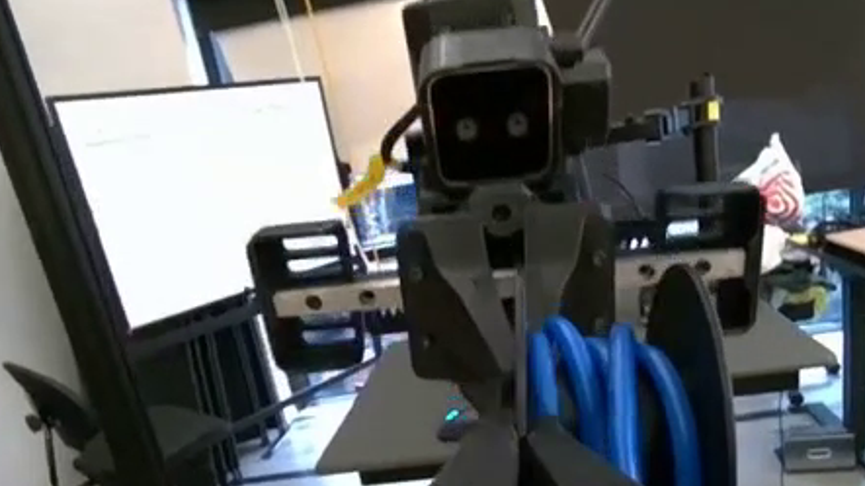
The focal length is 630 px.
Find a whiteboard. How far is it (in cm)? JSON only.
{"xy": [205, 164], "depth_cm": 281.0}
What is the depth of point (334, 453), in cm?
104.3
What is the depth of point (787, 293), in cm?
288.4
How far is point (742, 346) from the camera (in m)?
0.969
